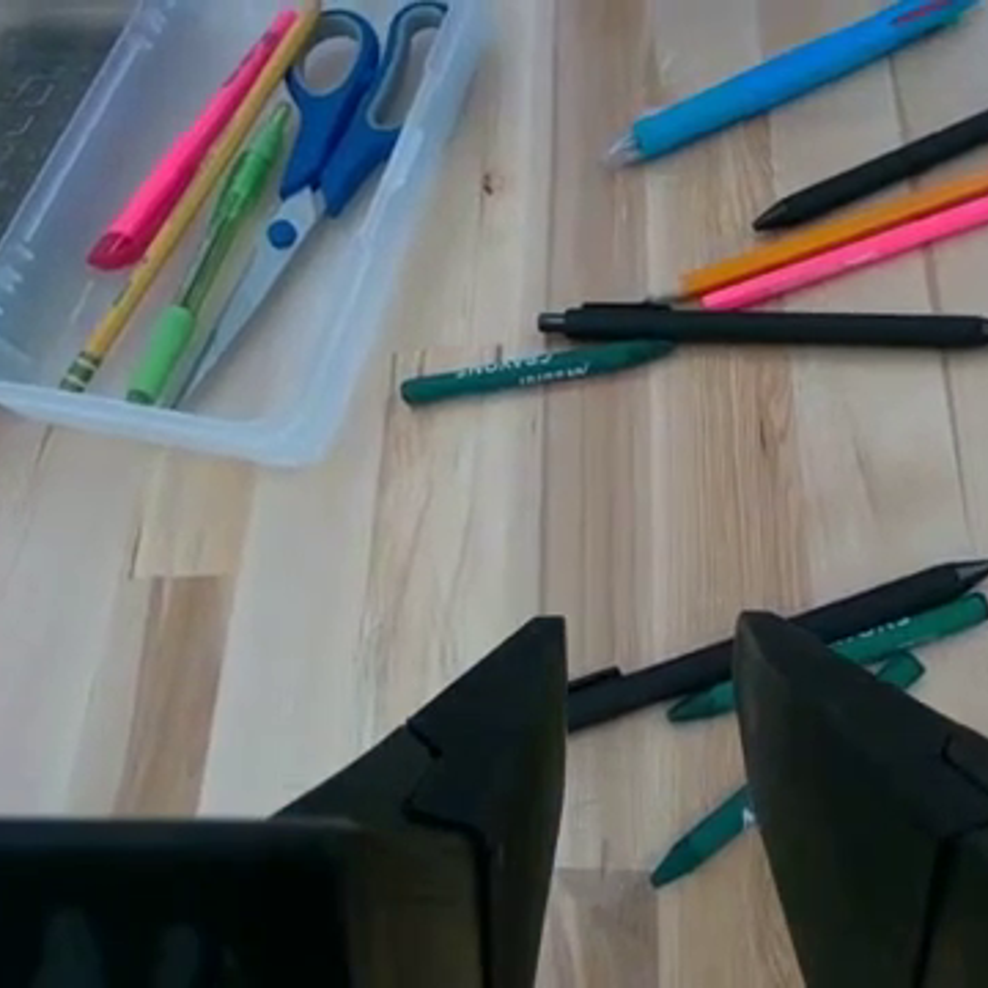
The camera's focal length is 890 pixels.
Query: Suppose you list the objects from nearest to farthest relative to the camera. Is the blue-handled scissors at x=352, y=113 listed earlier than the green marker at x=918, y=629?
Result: no
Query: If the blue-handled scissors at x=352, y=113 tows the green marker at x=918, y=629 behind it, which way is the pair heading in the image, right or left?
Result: left
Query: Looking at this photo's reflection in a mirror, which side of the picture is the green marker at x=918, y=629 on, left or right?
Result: left
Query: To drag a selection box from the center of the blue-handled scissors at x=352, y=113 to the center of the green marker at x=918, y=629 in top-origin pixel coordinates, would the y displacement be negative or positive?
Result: positive
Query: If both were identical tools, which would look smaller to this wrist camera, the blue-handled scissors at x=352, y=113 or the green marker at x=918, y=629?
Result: the blue-handled scissors
